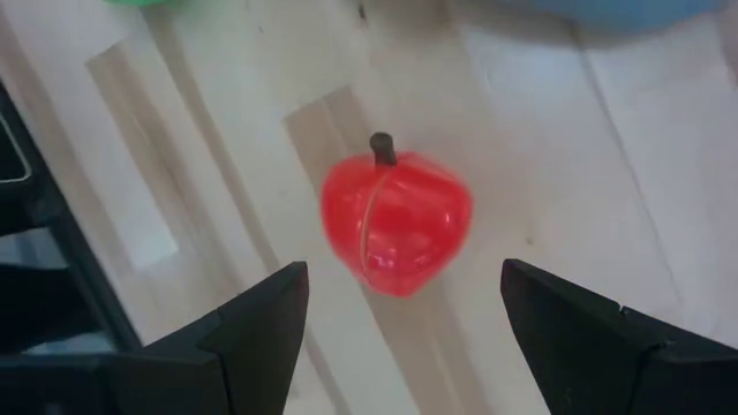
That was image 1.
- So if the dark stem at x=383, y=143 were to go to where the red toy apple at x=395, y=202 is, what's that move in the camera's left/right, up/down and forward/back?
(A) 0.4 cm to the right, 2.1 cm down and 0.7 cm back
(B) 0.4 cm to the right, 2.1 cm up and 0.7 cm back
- (A)
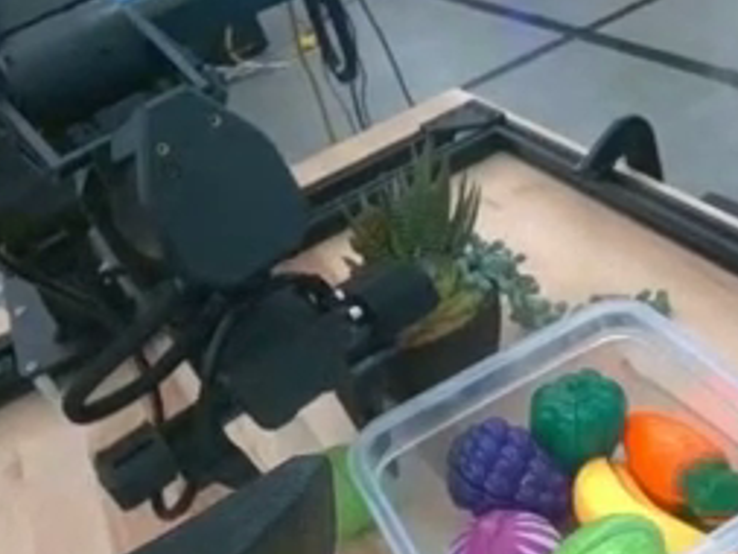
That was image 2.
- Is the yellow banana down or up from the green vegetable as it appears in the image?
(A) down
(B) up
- (A)
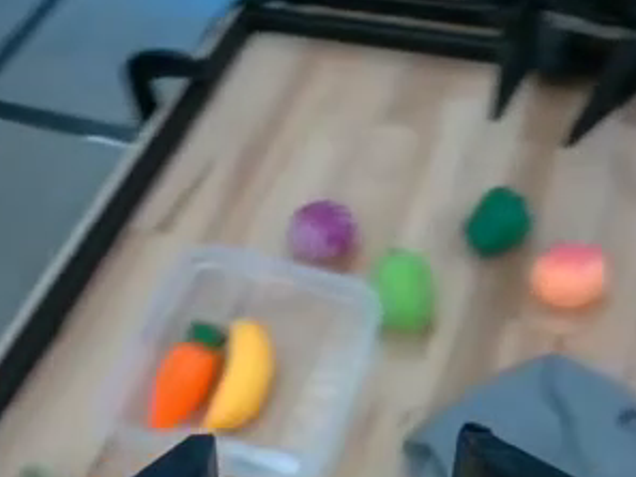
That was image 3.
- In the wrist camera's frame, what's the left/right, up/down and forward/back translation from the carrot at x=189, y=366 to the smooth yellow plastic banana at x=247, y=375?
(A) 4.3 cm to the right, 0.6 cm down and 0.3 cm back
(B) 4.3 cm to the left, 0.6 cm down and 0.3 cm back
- (A)
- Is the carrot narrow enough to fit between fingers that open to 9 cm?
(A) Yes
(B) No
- (A)
